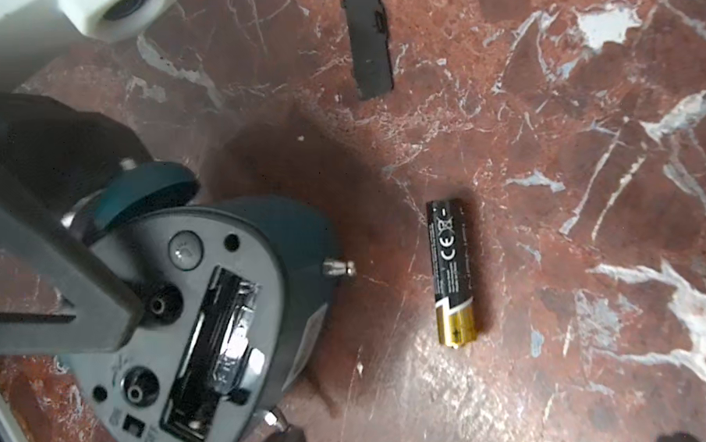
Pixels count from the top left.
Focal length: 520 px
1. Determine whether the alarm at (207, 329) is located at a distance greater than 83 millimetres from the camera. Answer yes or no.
Yes
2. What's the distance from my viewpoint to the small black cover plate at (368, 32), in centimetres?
Looks like 22.7 centimetres.
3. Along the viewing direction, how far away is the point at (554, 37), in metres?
Approximately 0.175 metres.
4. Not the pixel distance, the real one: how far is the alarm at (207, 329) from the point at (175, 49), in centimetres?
approx 17.2 centimetres
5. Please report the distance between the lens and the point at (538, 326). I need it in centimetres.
It's about 18.1 centimetres away.
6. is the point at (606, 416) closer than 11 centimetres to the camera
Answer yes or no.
No
